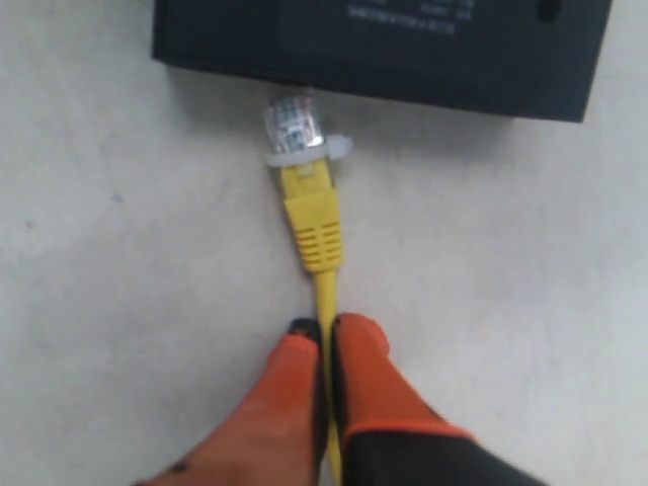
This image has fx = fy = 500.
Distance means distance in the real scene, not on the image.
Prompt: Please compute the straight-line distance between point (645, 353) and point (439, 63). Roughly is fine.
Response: About 114 millimeters, straight-line.

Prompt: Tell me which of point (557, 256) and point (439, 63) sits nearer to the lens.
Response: It's point (439, 63).

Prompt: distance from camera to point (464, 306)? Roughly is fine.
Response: Roughly 130 millimeters.

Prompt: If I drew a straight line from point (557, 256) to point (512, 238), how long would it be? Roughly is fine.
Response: Estimated: 15 millimeters.

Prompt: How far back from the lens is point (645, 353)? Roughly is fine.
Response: I'd estimate 146 millimeters.

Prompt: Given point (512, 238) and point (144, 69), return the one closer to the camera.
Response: Should be point (144, 69).

